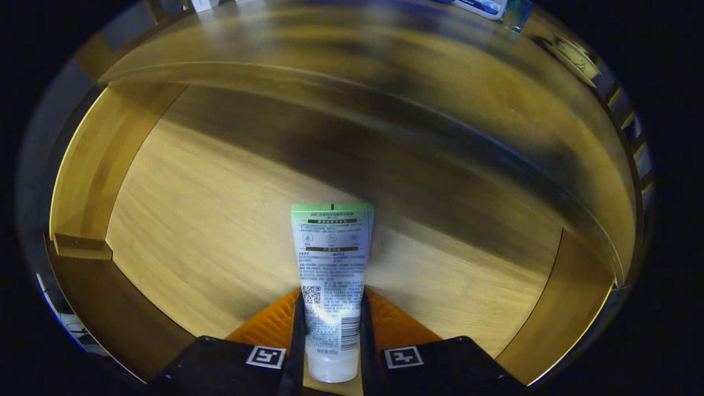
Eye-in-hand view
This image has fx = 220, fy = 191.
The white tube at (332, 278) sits 0.110 metres from the camera.
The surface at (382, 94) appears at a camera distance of 0.187 metres.
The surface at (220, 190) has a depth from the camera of 0.155 metres.
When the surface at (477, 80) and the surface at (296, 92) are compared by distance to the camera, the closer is the surface at (296, 92).
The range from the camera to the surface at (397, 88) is 0.191 metres.
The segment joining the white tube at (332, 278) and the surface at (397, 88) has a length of 0.202 metres.
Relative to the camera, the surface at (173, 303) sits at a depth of 0.125 metres.
